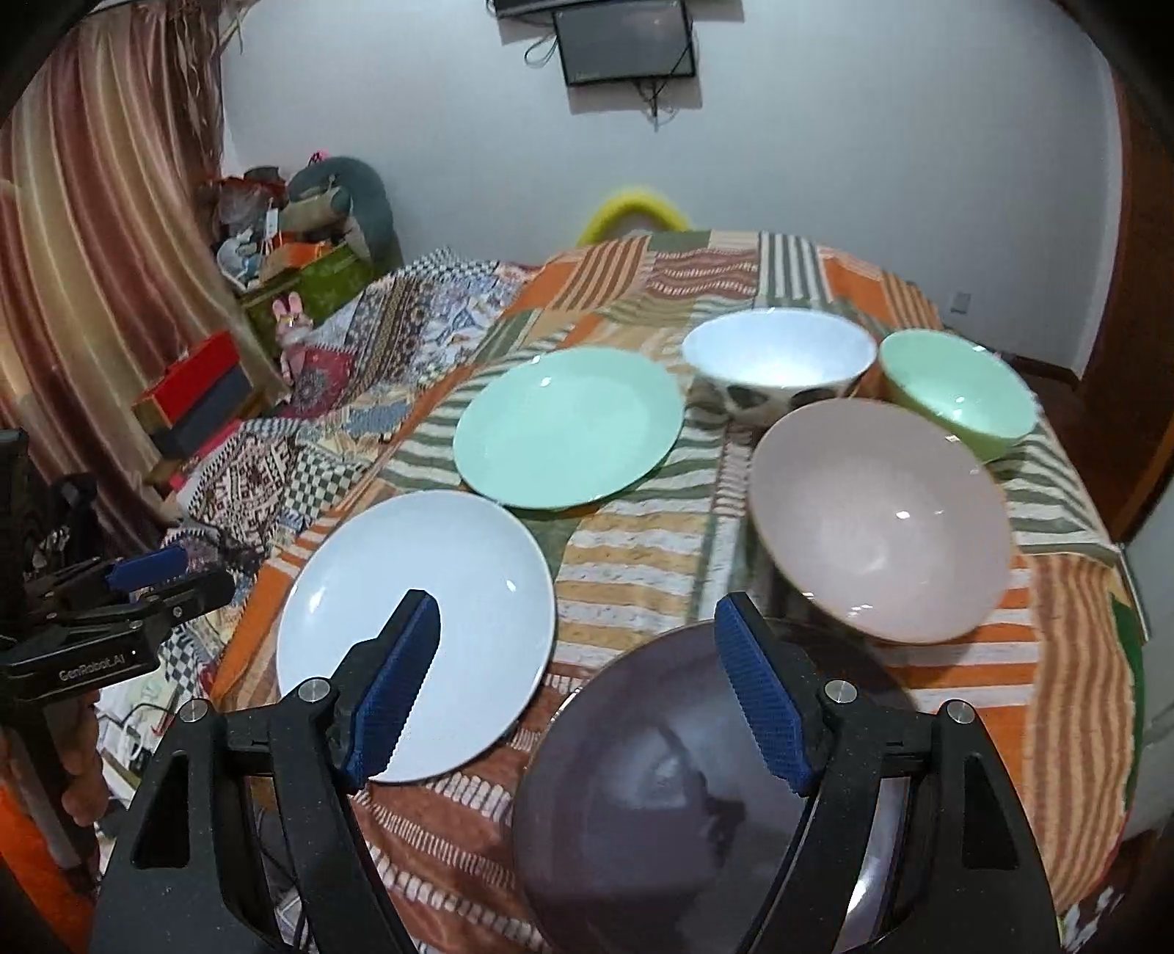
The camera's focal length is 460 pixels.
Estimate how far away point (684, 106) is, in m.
0.994
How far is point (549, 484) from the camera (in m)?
0.314
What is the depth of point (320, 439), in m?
0.634
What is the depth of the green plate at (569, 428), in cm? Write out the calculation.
Physical span ≈ 18.1 cm
Edge pixels: (455, 458), (682, 397)
Span in pixels = √((682 - 455)² + (458 - 397)²) = 235 px
Distance from the camera = focal length × physical span / span in pixels = 460 × 18.1 / 235 = 35.4 cm
